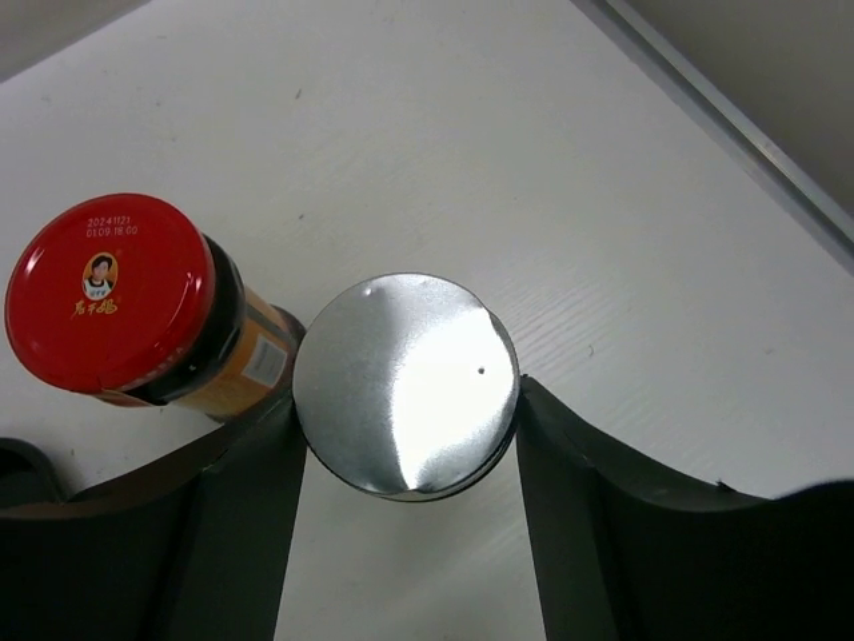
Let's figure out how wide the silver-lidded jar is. Approximately 5 cm.
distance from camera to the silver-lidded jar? Approximately 13 cm.
